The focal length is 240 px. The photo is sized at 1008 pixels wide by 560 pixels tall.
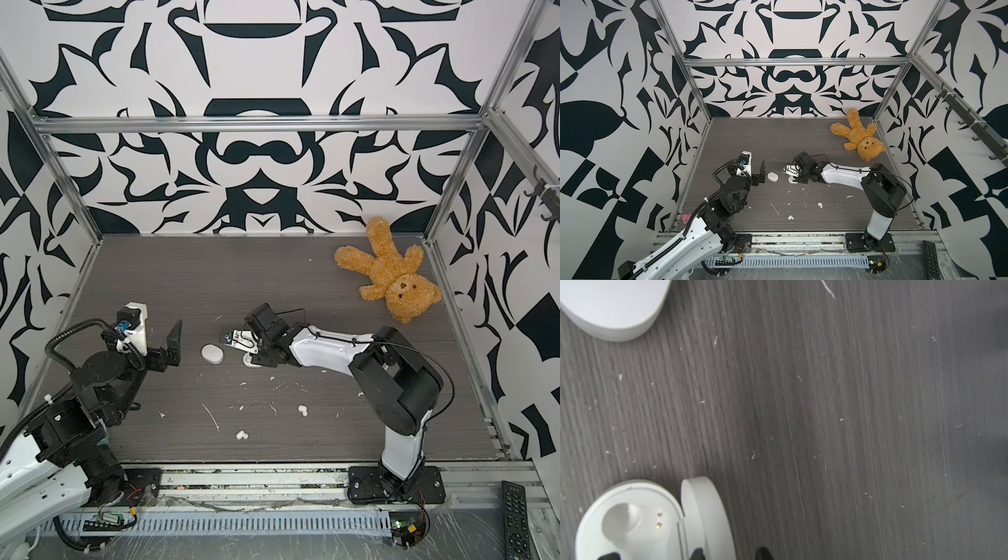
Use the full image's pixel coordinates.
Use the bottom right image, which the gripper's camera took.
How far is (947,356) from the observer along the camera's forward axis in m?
0.253

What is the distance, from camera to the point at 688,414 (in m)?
0.114

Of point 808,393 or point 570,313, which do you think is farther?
point 808,393

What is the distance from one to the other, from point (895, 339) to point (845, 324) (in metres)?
0.054

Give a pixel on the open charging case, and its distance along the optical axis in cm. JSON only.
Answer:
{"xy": [626, 551], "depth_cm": 8.2}

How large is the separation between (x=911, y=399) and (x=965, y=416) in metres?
0.087

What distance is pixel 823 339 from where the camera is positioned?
166mm

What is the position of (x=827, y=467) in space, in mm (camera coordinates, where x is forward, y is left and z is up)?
(169, -26, -29)

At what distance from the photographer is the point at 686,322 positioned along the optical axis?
113 mm

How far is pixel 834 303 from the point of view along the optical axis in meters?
0.171

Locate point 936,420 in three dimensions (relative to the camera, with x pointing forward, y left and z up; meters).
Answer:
(0.245, -0.129, 0.000)

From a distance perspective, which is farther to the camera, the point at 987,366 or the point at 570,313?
the point at 987,366

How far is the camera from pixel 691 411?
0.376 ft

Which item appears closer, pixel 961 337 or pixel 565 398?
pixel 565 398

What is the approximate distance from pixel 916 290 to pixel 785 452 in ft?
0.570

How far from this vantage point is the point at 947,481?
10.08 inches

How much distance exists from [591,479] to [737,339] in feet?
0.312

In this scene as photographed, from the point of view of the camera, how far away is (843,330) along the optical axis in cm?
17.7
